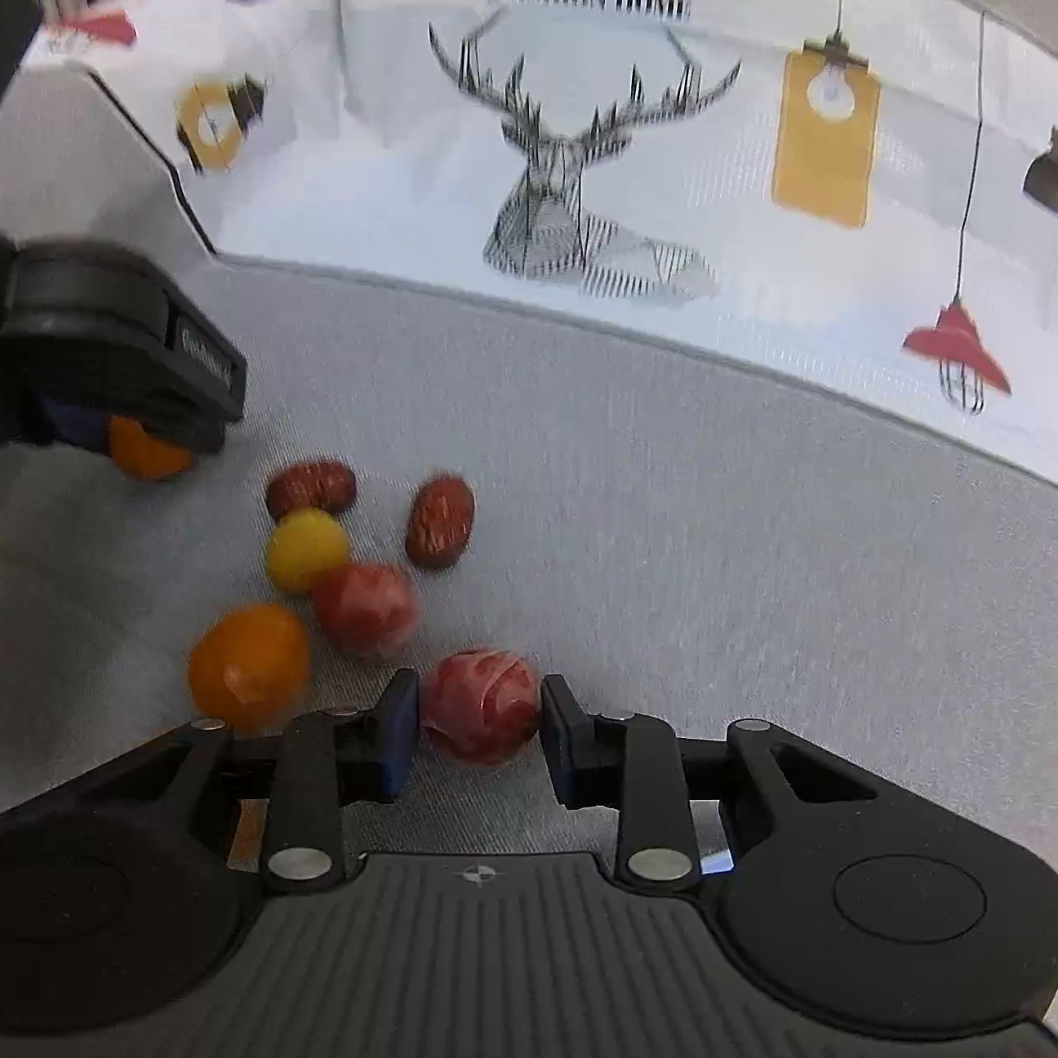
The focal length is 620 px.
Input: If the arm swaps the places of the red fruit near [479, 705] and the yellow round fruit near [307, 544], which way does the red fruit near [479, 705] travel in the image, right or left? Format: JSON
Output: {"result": "left"}
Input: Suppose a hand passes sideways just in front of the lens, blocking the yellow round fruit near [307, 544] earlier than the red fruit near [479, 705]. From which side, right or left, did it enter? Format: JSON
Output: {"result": "left"}
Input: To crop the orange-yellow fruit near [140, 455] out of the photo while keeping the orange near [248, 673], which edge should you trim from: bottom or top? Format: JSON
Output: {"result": "top"}
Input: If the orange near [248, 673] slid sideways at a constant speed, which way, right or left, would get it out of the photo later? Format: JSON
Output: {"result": "right"}
